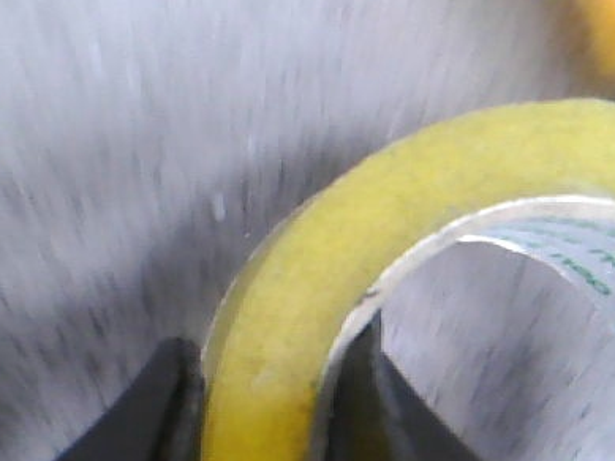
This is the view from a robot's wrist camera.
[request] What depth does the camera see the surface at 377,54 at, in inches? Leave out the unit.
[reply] 9.2
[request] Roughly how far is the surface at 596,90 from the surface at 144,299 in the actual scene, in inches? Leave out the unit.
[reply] 6.0
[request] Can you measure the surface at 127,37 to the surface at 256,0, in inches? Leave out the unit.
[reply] 1.6
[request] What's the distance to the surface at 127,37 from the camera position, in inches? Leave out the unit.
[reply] 8.6
